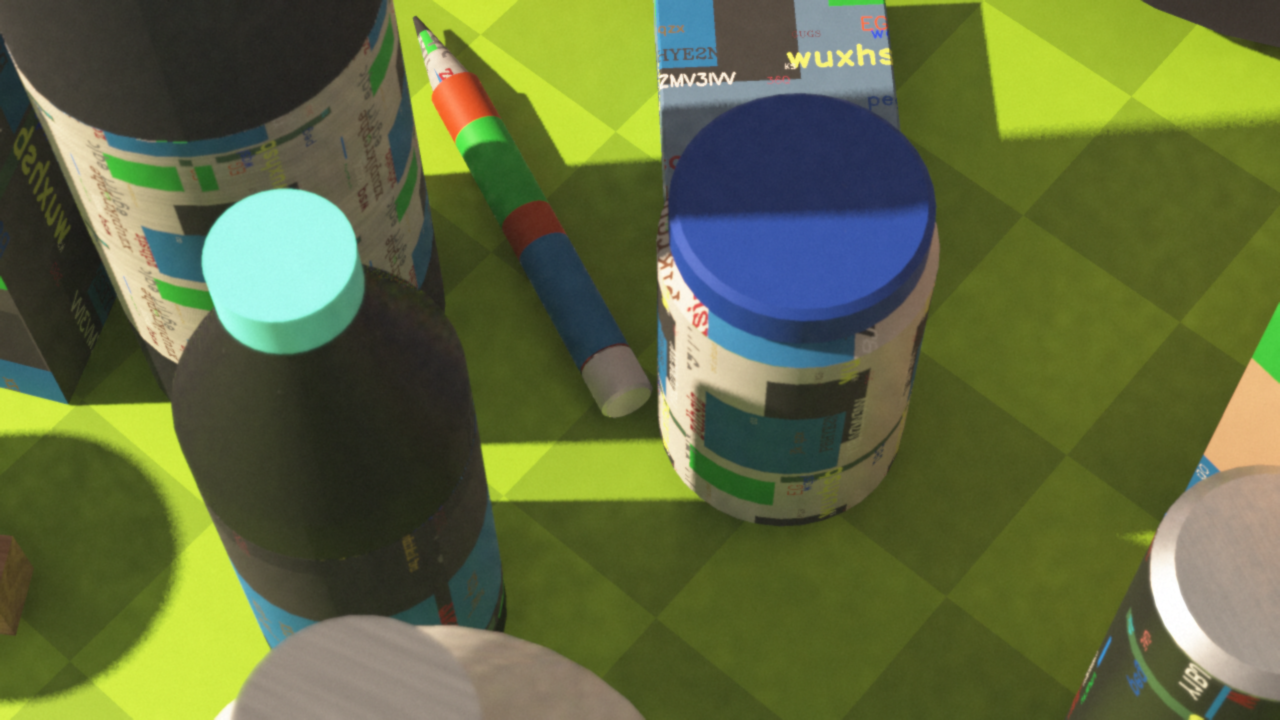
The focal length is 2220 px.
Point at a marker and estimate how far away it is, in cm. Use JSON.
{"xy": [534, 232], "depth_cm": 63.6}
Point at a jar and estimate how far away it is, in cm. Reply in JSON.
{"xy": [792, 305], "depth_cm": 50.6}
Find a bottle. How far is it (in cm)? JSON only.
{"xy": [334, 430], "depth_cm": 45.4}
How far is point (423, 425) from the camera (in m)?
0.468
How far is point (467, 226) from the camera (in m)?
0.656
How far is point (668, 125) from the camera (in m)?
0.639
